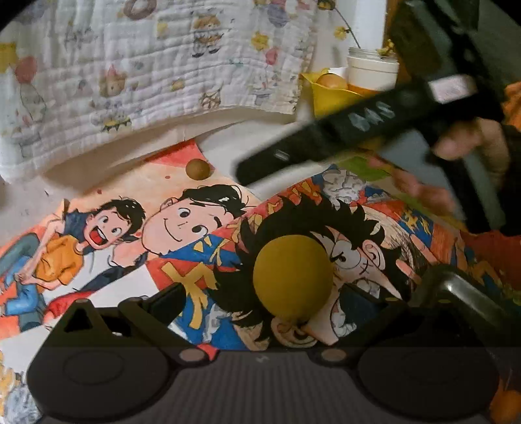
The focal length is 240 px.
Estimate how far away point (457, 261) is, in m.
0.19
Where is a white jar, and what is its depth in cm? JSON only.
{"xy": [371, 70], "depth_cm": 27.1}
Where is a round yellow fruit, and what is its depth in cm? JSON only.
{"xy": [292, 276], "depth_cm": 15.2}
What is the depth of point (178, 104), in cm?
25.1
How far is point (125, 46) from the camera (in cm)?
16.5
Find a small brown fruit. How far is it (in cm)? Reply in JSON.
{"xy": [197, 169], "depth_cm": 28.3}
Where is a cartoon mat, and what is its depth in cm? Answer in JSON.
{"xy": [182, 228], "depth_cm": 23.6}
